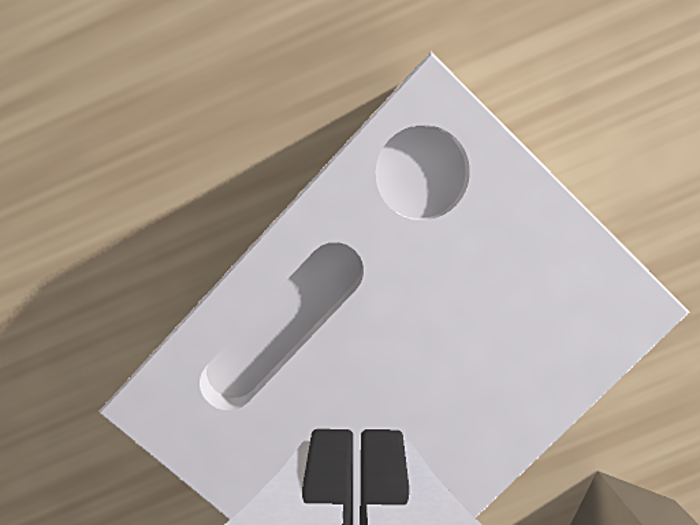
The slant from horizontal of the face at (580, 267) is 0 deg.
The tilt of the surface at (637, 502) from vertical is 0 deg.
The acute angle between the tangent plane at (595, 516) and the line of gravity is 0 deg.
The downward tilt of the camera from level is 80 deg.
